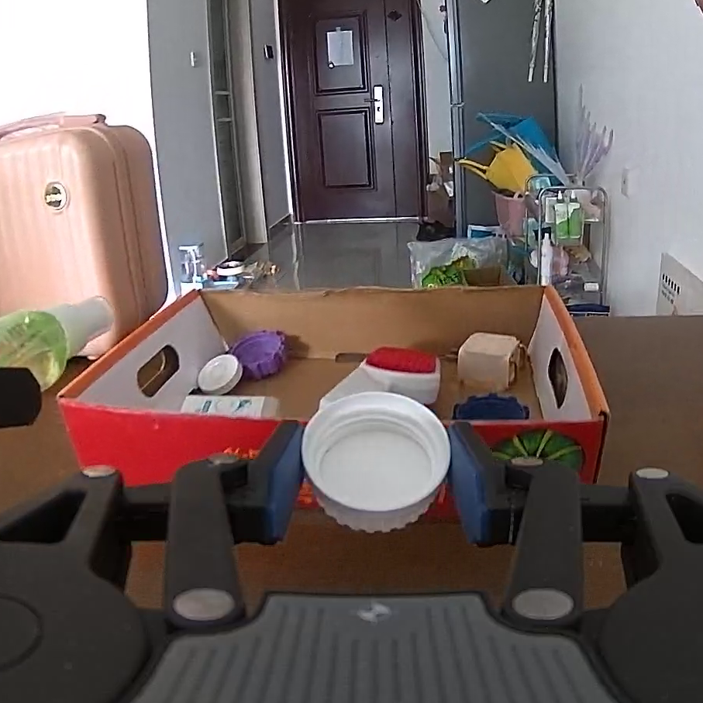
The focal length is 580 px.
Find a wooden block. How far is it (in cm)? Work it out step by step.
Position in the image: (487, 360)
Endpoints: (456, 361), (518, 366)
Span in pixels = √((518 - 456)² + (366 - 361)²) = 62 px
Physical span ≈ 5.0 cm
Distance = focal length × physical span / span in pixels = 580 × 5.0 / 62 = 46.8 cm
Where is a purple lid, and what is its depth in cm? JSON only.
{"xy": [262, 353], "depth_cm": 50.3}
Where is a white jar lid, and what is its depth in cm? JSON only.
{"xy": [374, 457], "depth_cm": 13.8}
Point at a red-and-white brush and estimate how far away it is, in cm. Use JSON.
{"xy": [398, 372], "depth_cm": 37.4}
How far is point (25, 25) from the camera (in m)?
2.459
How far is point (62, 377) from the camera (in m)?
0.514
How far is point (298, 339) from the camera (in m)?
0.536
